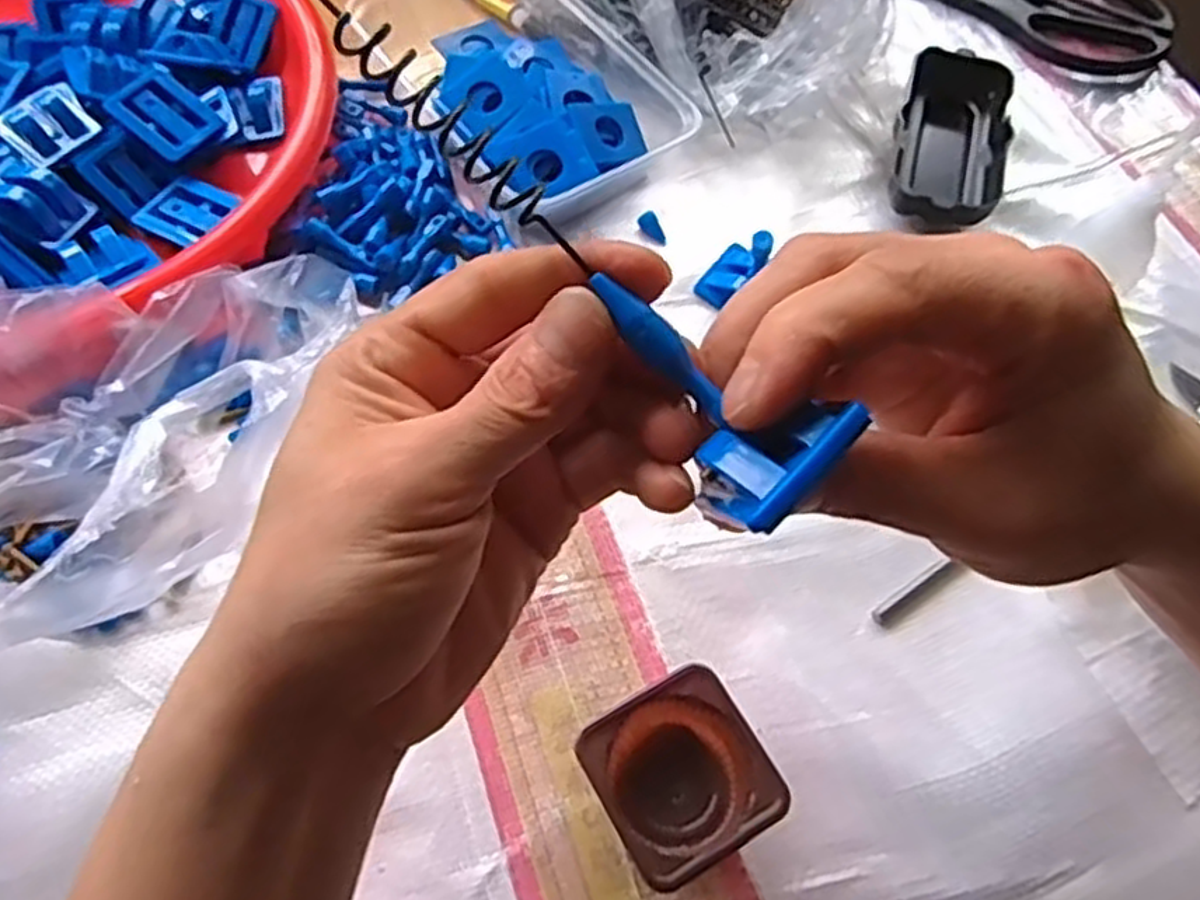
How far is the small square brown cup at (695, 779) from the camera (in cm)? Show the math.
Opposite edges: (632, 697), (729, 857)
Real size ≈ 6.2 cm
Size in the image = √((729 - 632)² + (857 - 697)²) = 187 px
Focal length ≈ 940 px
Depth = focal length × real size / size in the image = 940 × 6.2 / 187 = 31.2 cm
